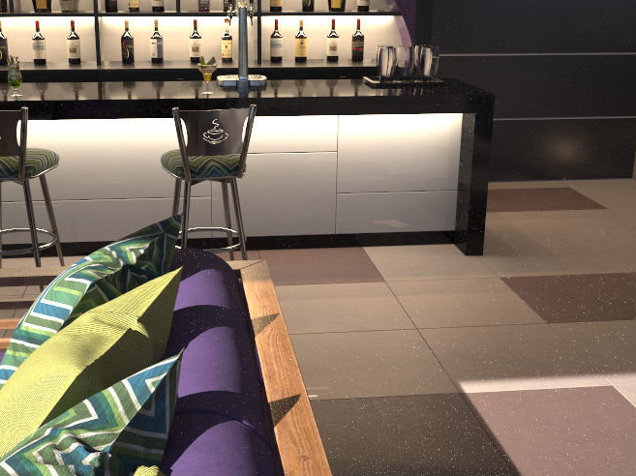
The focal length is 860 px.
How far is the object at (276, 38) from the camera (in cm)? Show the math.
Edge pixels: (276, 19), (276, 62)
Real span ≈ 30.8 cm
Apparent span = 62 - 19 = 43 px
Distance from the camera = focal length × real span / apparent span = 860 × 30.8 / 43 = 616.0 cm
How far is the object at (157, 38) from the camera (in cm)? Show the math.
Edge pixels: (156, 19), (157, 63)
Real span ≈ 30.7 cm
Apparent span = √((157 - 156)² + (63 - 19)²) = 44 px
Distance from the camera = focal length × real span / apparent span = 860 × 30.7 / 44 = 600.0 cm
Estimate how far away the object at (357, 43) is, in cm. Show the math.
Edge pixels: (358, 19), (356, 62)
Real span ≈ 30.7 cm
Apparent span = √((358 - 356)² + (62 - 19)²) = 43 px
Distance from the camera = focal length × real span / apparent span = 860 × 30.7 / 43 = 614.0 cm
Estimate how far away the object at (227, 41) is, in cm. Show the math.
Edge pixels: (226, 18), (226, 64)
Real span ≈ 32.7 cm
Apparent span = 64 - 18 = 46 px
Distance from the camera = focal length × real span / apparent span = 860 × 32.7 / 46 = 611.3 cm
